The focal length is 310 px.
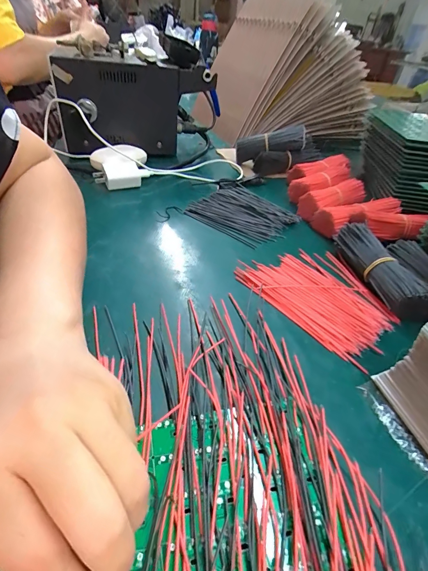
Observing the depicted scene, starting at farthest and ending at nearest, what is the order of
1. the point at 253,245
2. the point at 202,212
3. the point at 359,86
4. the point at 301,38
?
the point at 359,86 → the point at 301,38 → the point at 202,212 → the point at 253,245

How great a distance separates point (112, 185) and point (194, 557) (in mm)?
420

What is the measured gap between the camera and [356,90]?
2.292 feet

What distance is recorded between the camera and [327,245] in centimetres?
38.6

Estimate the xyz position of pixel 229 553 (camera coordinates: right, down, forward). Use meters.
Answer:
(0.008, 0.129, 0.149)

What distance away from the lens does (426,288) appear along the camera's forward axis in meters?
0.279

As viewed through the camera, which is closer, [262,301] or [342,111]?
[262,301]

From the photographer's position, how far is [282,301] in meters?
0.294

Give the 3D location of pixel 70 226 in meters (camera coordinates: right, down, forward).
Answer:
(-0.118, -0.049, 0.255)

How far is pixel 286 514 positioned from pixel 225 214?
334 millimetres

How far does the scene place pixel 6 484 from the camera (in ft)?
0.330

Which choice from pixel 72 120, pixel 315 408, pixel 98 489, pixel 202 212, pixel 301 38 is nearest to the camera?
pixel 98 489

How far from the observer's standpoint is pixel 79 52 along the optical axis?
0.443 m

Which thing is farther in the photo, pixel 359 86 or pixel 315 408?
pixel 359 86

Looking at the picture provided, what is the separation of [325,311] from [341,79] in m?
0.622

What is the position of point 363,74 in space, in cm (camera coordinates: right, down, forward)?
(32.8, -46.2, 68.0)

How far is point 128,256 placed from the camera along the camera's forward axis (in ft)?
1.105

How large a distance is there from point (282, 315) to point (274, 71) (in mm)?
678

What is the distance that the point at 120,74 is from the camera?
1.517 ft

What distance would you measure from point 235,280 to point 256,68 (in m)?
0.672

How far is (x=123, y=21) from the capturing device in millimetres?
1256

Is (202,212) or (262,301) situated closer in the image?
(262,301)

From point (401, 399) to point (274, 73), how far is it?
0.758 m
